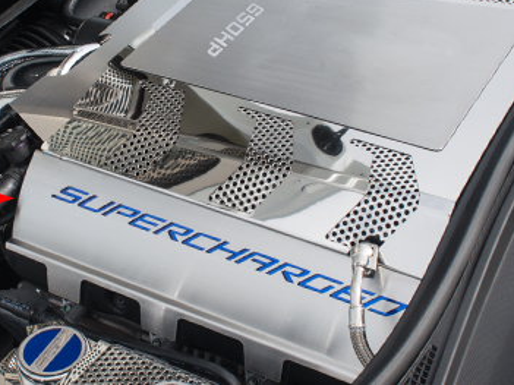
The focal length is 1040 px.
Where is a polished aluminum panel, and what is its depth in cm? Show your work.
Pixel: (340, 56)
Endpoints: (138, 46), (495, 68)
Size in the image = √((495 − 138)² + (68 − 46)²) = 358 px
Real size ≈ 37.7 cm
Distance from the camera = focal length × real size / size in the image = 1040 × 37.7 / 358 = 109.5 cm
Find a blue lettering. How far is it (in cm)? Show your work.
Pixel: (233, 255)
Endpoints: (59, 192), (404, 309)
Size in the image = √((404 − 59)² + (309 − 192)²) = 364 px
Real size ≈ 35.0 cm
Distance from the camera = focal length × real size / size in the image = 1040 × 35.0 / 364 = 100.0 cm
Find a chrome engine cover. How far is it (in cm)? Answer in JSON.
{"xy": [278, 139], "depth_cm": 105.5}
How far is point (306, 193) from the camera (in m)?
1.03
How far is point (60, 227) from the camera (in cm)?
112.2
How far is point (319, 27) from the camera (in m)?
1.14
